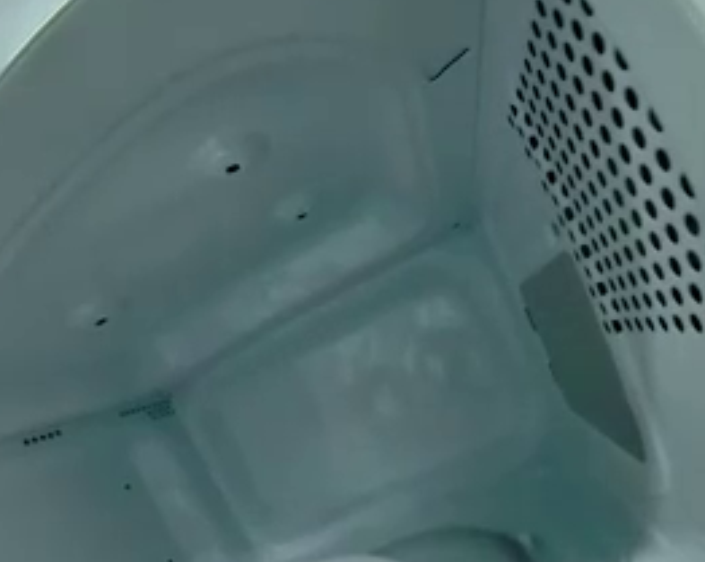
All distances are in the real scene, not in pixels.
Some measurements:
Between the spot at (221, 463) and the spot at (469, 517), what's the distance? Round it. About 0.22 m
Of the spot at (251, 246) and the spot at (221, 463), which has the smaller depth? The spot at (251, 246)
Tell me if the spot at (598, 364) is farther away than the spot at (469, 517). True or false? False
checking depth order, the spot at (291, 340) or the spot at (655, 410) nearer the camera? The spot at (655, 410)
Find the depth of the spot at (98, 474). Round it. About 0.25 m
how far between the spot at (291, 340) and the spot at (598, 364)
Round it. About 0.24 m
